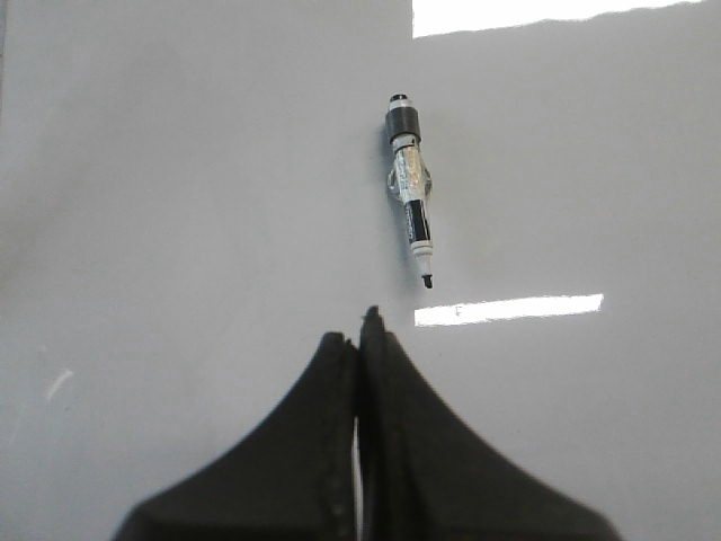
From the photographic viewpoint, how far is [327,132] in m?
0.41

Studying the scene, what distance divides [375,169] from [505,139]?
0.314ft

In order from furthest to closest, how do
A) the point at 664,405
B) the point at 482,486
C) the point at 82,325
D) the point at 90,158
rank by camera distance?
1. the point at 90,158
2. the point at 82,325
3. the point at 664,405
4. the point at 482,486

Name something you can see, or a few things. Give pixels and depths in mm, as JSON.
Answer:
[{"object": "marker", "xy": [408, 186], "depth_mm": 369}]

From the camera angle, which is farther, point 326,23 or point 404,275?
point 326,23

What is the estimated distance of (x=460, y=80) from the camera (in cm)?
41.2

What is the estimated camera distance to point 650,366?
14.10 inches

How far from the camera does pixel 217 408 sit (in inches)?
14.39

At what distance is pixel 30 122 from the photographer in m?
0.42

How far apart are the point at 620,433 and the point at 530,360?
0.226 ft

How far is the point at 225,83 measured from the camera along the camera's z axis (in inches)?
16.55

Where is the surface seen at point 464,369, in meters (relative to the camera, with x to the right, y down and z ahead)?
(0.068, 0.081, 0.364)

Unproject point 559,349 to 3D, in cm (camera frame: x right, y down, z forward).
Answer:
(13.0, 6.8, 36.4)

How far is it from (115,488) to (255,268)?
165 millimetres

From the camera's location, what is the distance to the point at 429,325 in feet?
1.22

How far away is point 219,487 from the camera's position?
62mm

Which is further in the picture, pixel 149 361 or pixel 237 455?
pixel 149 361

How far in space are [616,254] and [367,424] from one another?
323 mm
